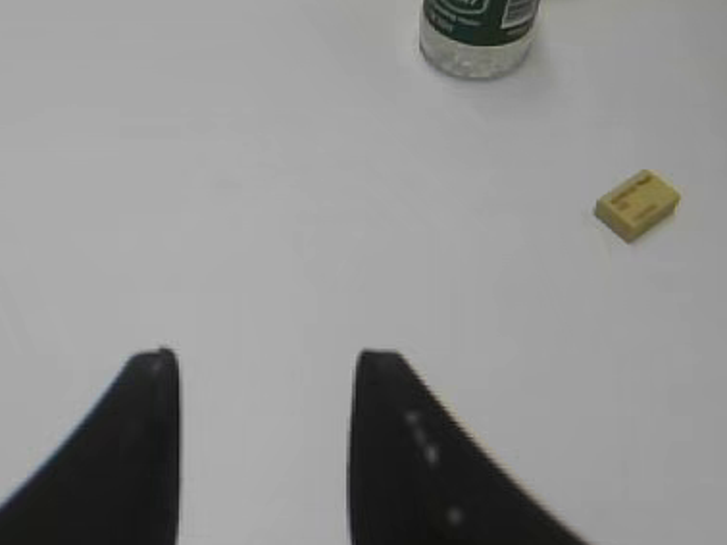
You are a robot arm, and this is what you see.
[INFO] the yellow eraser side relative to gripper (left/right): right
[INFO] TCP approach distance the yellow eraser (centimetres): 30
